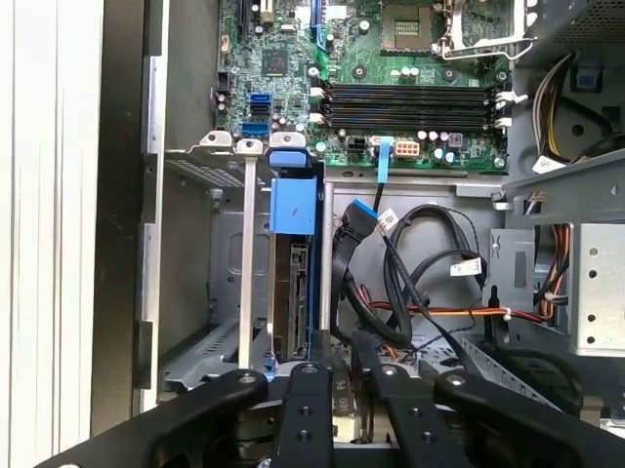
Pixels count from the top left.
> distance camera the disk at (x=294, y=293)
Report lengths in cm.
19.0 centimeters
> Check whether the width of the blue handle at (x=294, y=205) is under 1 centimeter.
No
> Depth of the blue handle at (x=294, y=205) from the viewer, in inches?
7.3 inches
